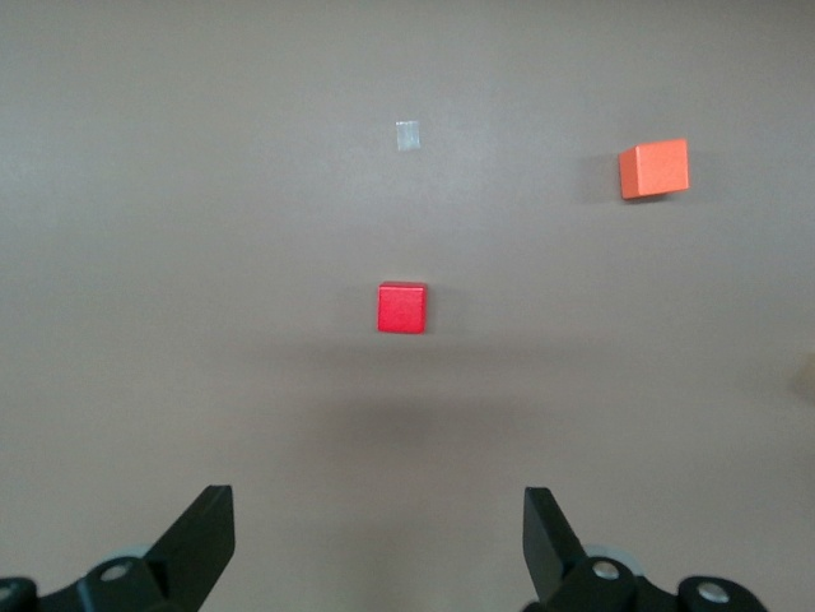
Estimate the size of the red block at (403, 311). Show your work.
Real span ≈ 5.4 cm
Opposite edges: (403, 282), (403, 333)
Apparent span = 333 − 282 = 51 px
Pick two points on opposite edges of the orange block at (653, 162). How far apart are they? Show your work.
Real span ≈ 5.0 cm
Opposite edges: (651, 143), (657, 194)
Apparent span = √((657 − 651)² + (194 − 143)²) = 51 px
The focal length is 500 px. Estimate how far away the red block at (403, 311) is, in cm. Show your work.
Distance from the camera = focal length × real span ÷ apparent span = 500 × 5.4 ÷ 51 = 52.9 cm
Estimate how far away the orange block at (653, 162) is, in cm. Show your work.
Distance from the camera = focal length × real span ÷ apparent span = 500 × 5.0 ÷ 51 = 49.0 cm
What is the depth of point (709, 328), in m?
0.548
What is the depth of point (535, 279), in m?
0.550
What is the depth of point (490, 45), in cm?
51.5
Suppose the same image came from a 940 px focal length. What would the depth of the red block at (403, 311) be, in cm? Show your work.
Distance from the camera = focal length × real span ÷ apparent span = 940 × 5.4 ÷ 51 = 99.5 cm
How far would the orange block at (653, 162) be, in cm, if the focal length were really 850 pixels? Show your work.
Distance from the camera = focal length × real span ÷ apparent span = 850 × 5.0 ÷ 51 = 83.3 cm
